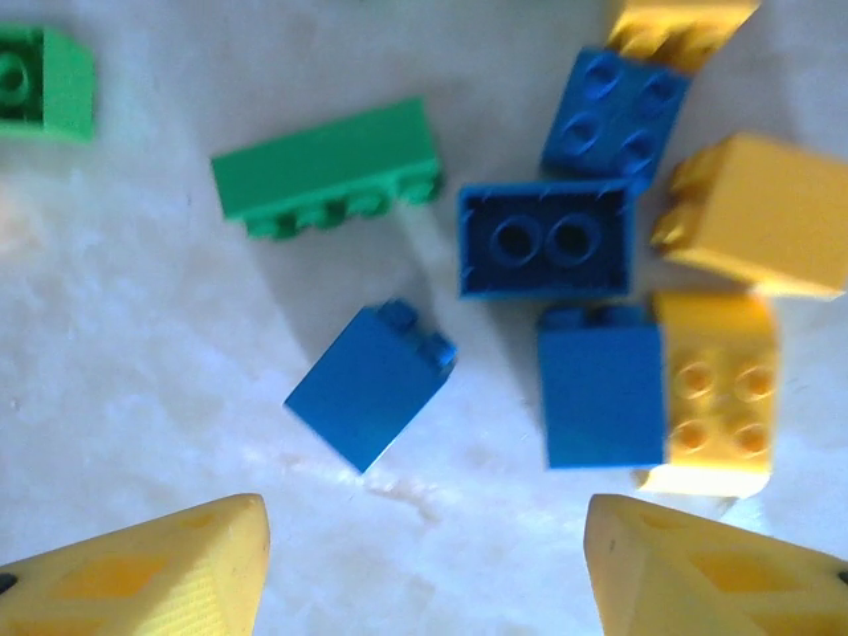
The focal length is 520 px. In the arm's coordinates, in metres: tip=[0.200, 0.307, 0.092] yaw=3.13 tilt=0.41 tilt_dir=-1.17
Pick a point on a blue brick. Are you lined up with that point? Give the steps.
Blue brick: at (384, 367)
Spot straight below the gripper: (468, 409)
Error right in the image ≈ -0.021 m
Error up in the image ≈ 0.019 m
Image right, in the arm's axes = (cos(yaw), sin(yaw)) = (cos(3.13), sin(3.13)) = (-1.000, 0.012)
Image up, in the arm's axes = (-sin(yaw), cos(yaw)) = (-0.012, -1.000)
Move = error right · image right + error up · image up = -0.021 · (-1.000, 0.012) + 0.019 · (-0.012, -1.000) = (0.021, -0.019) m
Target = tip + move = (0.200, 0.307) + (0.021, -0.019) = (0.221, 0.288) m
Distance to move = √(0.021² + (-0.019)²) = 0.028 m
Lined up (within 0.02 m)? 0.028 ≥ 0.02, so no
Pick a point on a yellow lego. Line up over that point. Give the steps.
Yellow lego: at (758, 217)
Spot straight below the gripper: (468, 409)
Error right in the image ≈ 0.075 m
Error up in the image ≈ 0.058 m
Image right, in the arm's axes = (cos(yaw), sin(yaw)) = (cos(3.13), sin(3.13)) = (-1.000, 0.012)
Image up, in the arm's axes = (-sin(yaw), cos(yaw)) = (-0.012, -1.000)
Move = error right · image right + error up · image up = 0.075 · (-1.000, 0.012) + 0.058 · (-0.012, -1.000) = (-0.076, -0.057) m
Target = tip + move = (0.200, 0.307) + (-0.076, -0.057) = (0.124, 0.250) m
Distance to move = √((-0.076)² + (-0.057)²) = 0.095 m
Lined up before moving (within 0.02 m)? 0.095 ≥ 0.02, so no
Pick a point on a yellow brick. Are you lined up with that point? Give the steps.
Yellow brick: at (679, 33)
Spot straight below the gripper: (468, 409)
Error right in the image ≈ 0.057 m
Error up in the image ≈ 0.108 m
Image right, in the arm's axes = (cos(yaw), sin(yaw)) = (cos(3.13), sin(3.13)) = (-1.000, 0.012)
Image up, in the arm's axes = (-sin(yaw), cos(yaw)) = (-0.012, -1.000)
Move = error right · image right + error up · image up = 0.057 · (-1.000, 0.012) + 0.108 · (-0.012, -1.000) = (-0.058, -0.107) m
Target = tip + move = (0.200, 0.307) + (-0.058, -0.107) = (0.142, 0.200) m
Distance to move = √((-0.058)² + (-0.107)²) = 0.122 m
Lined up (within 0.02 m)? 0.122 ≥ 0.02, so no
